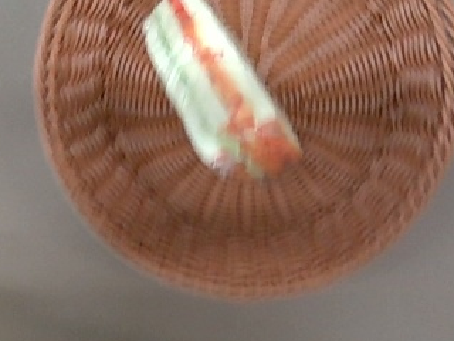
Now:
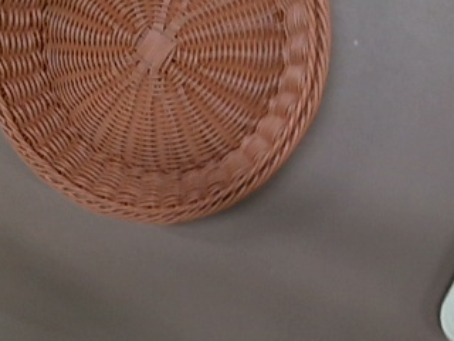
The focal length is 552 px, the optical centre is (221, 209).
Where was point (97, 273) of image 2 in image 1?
out of view
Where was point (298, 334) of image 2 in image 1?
out of view
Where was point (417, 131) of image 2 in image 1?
out of view
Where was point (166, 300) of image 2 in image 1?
out of view
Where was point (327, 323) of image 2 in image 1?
out of view
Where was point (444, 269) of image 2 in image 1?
out of view
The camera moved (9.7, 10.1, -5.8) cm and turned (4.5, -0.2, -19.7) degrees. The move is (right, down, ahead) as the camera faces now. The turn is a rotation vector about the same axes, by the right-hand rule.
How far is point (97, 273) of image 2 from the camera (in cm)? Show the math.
Match in image 1: out of view, so can't triangulate
Depth ≈ 55.8 cm
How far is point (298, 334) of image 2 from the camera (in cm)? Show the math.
Match in image 1: out of view, so can't triangulate
Depth ≈ 53.1 cm
